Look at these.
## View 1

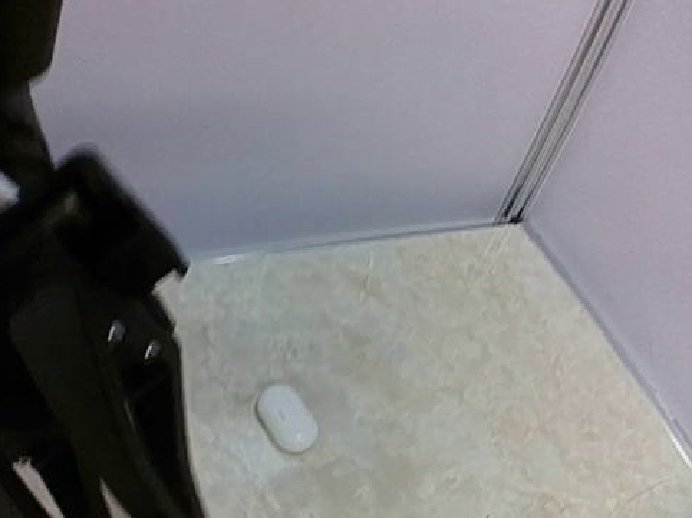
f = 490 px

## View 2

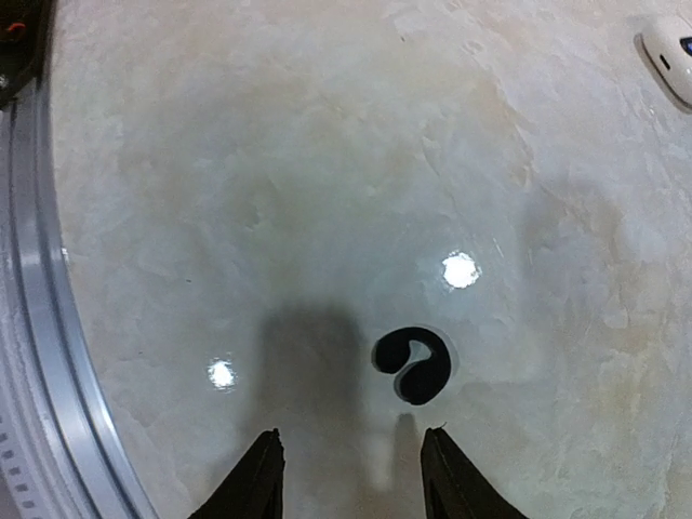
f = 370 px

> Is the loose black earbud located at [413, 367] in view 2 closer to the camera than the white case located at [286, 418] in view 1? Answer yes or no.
yes
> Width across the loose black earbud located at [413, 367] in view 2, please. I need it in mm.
21mm
